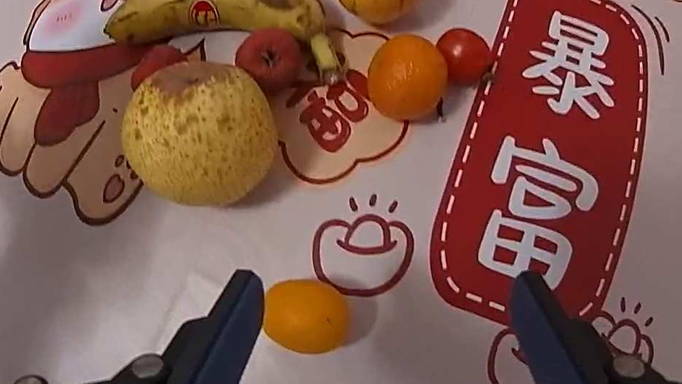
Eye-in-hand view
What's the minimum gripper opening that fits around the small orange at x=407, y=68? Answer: 3.6 cm
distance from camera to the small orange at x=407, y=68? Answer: 19.4 cm
